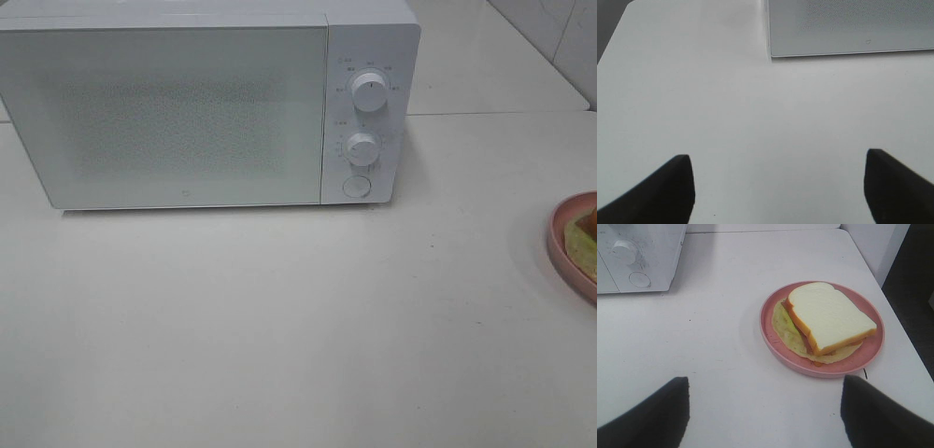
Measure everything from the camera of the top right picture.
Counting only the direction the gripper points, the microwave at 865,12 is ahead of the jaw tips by 0.389 m.
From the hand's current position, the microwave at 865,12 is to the right.
